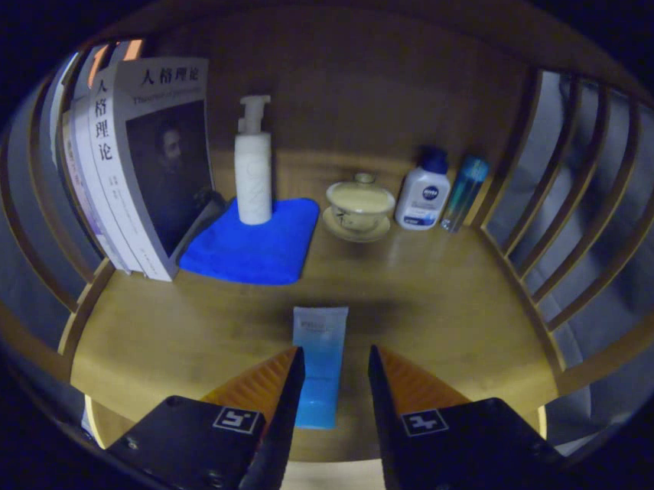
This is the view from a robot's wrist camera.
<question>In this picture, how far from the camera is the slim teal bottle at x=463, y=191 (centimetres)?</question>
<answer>~28.1 cm</answer>
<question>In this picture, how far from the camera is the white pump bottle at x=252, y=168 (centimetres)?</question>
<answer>~22.2 cm</answer>
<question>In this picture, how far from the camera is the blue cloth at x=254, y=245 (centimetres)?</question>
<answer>~23.9 cm</answer>
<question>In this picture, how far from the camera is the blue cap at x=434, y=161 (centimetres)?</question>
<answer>~24.9 cm</answer>
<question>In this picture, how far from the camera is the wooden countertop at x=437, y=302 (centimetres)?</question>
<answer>~21.9 cm</answer>
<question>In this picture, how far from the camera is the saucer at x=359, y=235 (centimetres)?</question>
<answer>~26.4 cm</answer>
